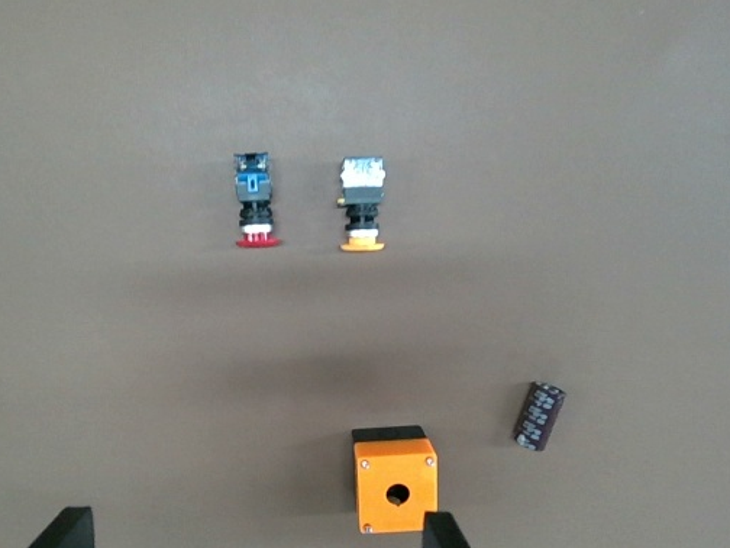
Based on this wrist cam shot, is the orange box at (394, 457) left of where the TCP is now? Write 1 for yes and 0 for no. 0
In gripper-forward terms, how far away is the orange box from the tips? 33.0 centimetres.
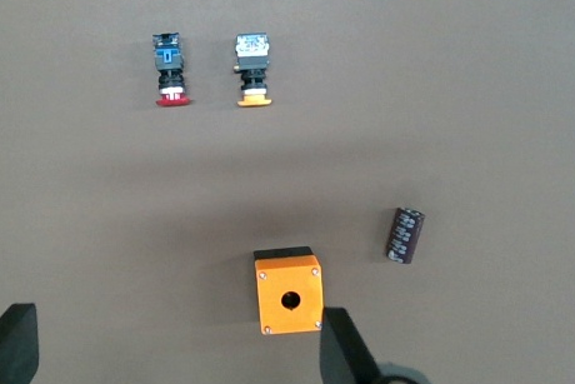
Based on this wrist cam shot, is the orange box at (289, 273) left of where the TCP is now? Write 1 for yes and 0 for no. 0
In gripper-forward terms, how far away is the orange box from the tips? 36.3 centimetres.
